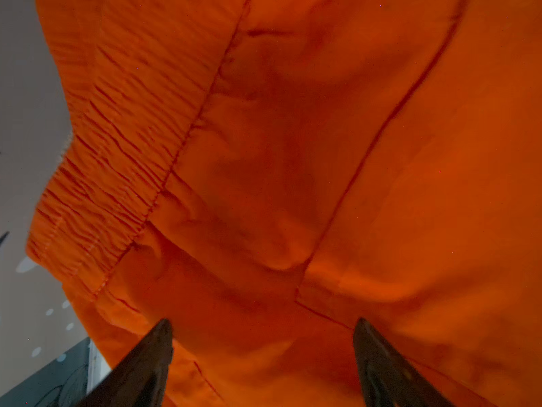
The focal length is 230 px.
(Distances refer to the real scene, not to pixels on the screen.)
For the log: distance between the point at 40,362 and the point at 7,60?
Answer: About 25.8 centimetres
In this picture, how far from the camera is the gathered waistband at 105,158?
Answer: About 10.0 centimetres
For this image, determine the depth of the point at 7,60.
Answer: About 15.2 centimetres
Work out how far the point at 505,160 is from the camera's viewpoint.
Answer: About 9.2 centimetres
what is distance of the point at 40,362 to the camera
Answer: About 22.1 centimetres
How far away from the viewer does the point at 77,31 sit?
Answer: About 8.8 centimetres
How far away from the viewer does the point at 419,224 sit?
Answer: About 10.3 centimetres
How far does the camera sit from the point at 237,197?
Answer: About 10.7 centimetres
